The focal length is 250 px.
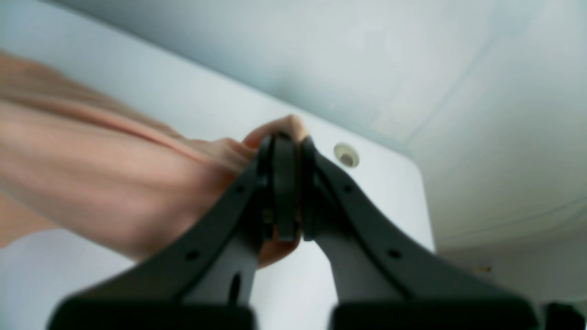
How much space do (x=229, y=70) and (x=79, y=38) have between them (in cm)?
28.0

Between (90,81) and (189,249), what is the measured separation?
1.677ft

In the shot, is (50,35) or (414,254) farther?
(50,35)

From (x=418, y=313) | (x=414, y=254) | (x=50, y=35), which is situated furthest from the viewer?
(x=50, y=35)

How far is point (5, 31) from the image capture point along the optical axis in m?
0.398

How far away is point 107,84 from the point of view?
17.15 inches

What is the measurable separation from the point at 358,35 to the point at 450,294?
0.540 m

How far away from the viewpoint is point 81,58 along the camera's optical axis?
437 millimetres

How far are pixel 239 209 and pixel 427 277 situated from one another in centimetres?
5.2

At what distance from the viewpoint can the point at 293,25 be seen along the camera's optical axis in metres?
0.502

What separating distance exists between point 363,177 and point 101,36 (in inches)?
24.19

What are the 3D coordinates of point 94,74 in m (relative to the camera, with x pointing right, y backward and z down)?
(-0.348, -0.433, -0.159)

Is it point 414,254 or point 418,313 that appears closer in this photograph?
point 418,313

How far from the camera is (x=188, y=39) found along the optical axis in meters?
0.560

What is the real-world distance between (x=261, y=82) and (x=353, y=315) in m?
0.629

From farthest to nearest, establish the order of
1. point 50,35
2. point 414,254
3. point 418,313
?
point 50,35
point 414,254
point 418,313

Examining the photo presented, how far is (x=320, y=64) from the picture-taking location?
0.557 m

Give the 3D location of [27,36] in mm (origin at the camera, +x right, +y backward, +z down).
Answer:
(-446, -410, -215)

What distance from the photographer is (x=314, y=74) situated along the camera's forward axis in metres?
0.577

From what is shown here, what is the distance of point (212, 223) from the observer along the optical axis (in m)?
0.070

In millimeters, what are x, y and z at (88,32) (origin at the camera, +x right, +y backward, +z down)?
(-385, -466, -249)

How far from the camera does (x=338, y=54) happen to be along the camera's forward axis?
532mm
